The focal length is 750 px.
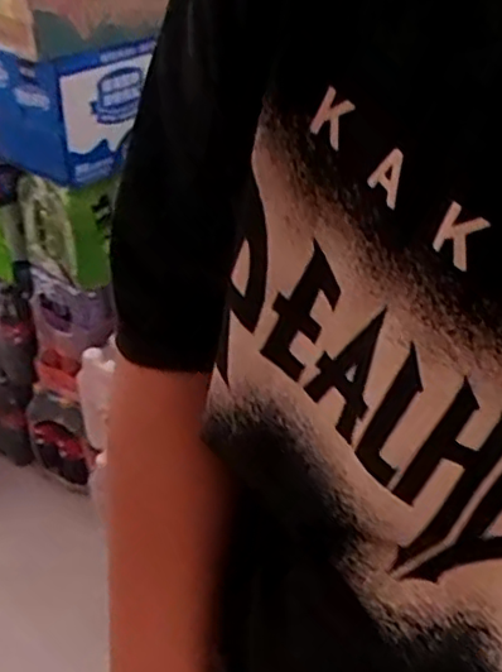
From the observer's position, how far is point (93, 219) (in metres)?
1.304

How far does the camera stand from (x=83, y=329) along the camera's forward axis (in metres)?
1.327

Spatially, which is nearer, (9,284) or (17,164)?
(17,164)

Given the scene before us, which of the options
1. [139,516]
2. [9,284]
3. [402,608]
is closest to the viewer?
[402,608]

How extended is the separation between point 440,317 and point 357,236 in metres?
0.041

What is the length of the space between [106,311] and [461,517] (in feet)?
3.784

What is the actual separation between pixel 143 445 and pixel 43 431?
1215 mm

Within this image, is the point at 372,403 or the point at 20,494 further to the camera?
the point at 20,494

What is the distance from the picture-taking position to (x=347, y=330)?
0.260 metres

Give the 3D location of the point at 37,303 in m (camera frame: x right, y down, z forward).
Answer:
(-0.402, -0.059, 1.438)

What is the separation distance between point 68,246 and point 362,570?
112.3 centimetres

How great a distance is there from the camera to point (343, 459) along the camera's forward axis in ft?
0.885

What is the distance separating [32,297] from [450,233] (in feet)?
4.299

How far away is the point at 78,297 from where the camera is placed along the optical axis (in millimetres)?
1326

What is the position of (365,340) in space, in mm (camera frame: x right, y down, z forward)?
(39, 2, 254)

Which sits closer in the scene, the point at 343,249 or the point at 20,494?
the point at 343,249

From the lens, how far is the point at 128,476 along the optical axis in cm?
38.9

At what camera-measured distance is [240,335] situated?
294mm

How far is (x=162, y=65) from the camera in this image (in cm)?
34.4

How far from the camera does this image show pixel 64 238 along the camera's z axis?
131.4 cm

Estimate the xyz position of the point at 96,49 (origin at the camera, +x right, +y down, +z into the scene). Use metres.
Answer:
(-0.225, -0.417, 1.131)

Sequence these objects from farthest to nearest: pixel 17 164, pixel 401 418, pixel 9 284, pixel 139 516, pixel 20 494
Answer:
pixel 20 494 > pixel 9 284 > pixel 17 164 > pixel 139 516 > pixel 401 418

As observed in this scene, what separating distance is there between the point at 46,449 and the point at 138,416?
122.5 cm
